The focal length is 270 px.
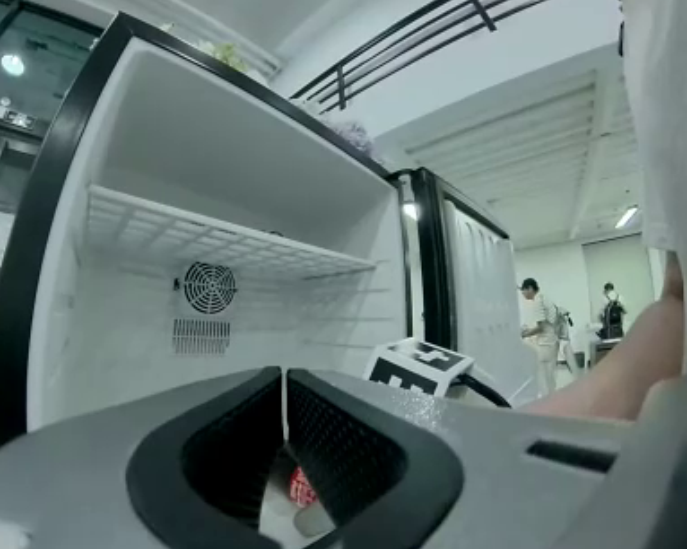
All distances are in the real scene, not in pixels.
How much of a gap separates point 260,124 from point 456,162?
3.110 metres

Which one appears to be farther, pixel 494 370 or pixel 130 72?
pixel 494 370

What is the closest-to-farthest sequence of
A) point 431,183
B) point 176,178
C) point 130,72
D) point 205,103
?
point 130,72 → point 205,103 → point 176,178 → point 431,183

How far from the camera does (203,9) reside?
2415 mm

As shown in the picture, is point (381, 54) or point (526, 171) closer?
point (381, 54)

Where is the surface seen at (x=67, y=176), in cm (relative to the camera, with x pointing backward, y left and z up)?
(-9.4, 14.9, 5.1)

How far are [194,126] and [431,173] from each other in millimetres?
329

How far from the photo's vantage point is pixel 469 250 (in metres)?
0.448

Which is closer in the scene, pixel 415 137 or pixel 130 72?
pixel 130 72

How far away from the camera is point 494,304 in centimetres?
48.0

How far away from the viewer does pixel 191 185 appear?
12.74 inches

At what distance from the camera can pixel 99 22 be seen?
5.655 feet

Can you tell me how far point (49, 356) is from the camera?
9.1cm

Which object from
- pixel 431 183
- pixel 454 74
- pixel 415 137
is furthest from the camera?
pixel 415 137

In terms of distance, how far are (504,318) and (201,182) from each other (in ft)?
1.905

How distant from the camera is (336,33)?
281.1cm

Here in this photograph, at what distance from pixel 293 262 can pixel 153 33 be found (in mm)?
299

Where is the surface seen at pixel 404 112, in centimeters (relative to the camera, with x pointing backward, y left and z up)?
(-200.3, -54.7, 130.9)

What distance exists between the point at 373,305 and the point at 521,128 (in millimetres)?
2841

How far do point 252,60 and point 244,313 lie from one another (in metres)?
4.628

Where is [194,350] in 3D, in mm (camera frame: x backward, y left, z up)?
(-341, 205, -114)

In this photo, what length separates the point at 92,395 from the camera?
0.222 m

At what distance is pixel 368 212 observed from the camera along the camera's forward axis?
1.366 feet
